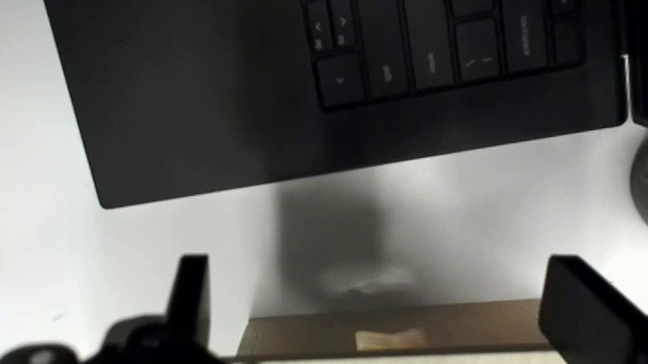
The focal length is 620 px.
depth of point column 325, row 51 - 0.256 m
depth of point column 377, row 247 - 0.290 m
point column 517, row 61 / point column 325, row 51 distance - 0.074 m
